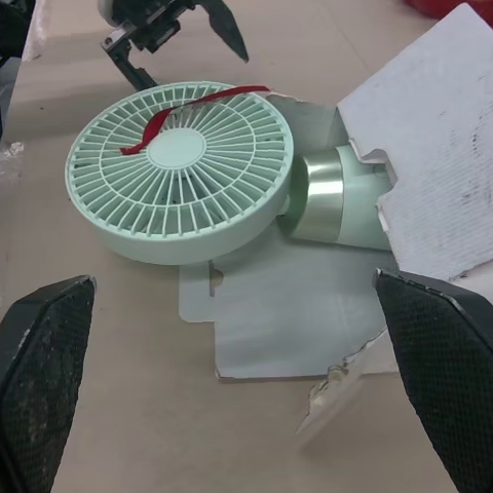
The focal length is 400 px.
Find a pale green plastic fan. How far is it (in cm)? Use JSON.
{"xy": [185, 200], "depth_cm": 23.5}
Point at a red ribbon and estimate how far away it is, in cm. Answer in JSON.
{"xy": [151, 130], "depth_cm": 26.9}
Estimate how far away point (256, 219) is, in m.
0.229
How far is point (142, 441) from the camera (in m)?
0.223
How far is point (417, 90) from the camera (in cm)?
21.9
